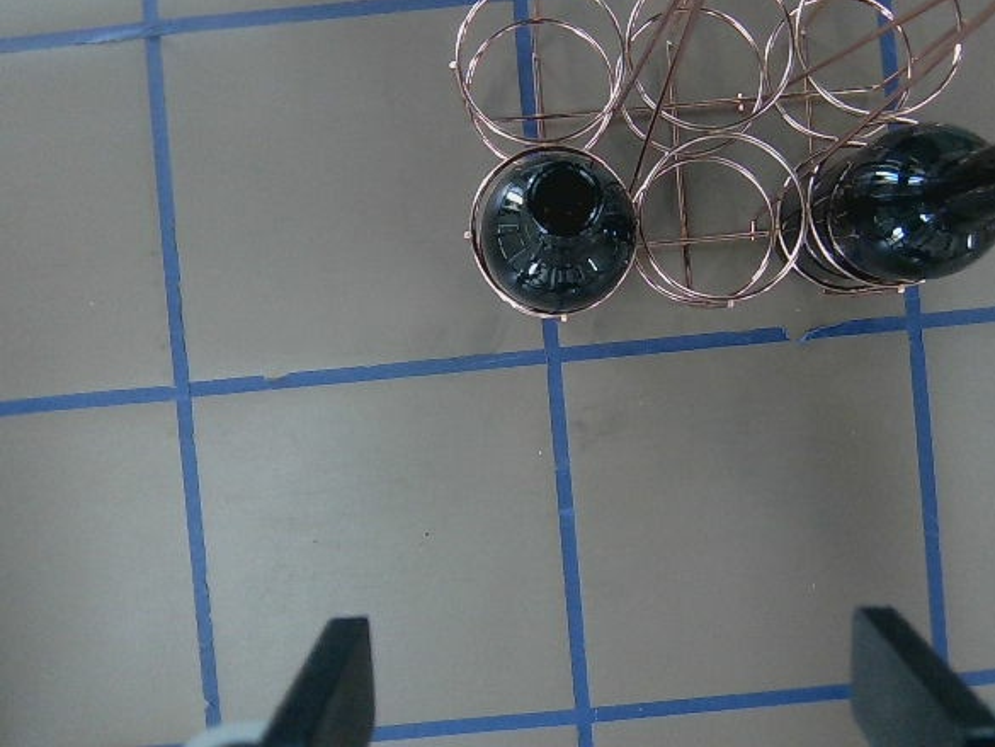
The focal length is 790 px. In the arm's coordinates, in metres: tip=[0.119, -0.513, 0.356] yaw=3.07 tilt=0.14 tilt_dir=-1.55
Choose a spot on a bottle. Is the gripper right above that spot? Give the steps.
Bottle: pixel (915, 203)
Spot straight below the gripper: (576, 449)
Gap right in the image ≈ 0.146 m
Gap up in the image ≈ 0.122 m
Image right, in the arm's axes = (cos(yaw), sin(yaw)) = (cos(3.07), sin(3.07)) = (-0.997, 0.072)
Image up, in the arm's axes = (-sin(yaw), cos(yaw)) = (-0.072, -0.997)
Move = gap right × image right + gap up × image up = 0.146 × (-0.997, 0.072) + 0.122 × (-0.072, -0.997) = (-0.154, -0.111) m
New position = tip + move = (0.119, -0.513) + (-0.154, -0.111) = (-0.035, -0.624) m
Length of the move = √((-0.154)² + (-0.111)²) = 0.190 m
Lined up (within 0.02 m)? 0.190 ≥ 0.02, so no
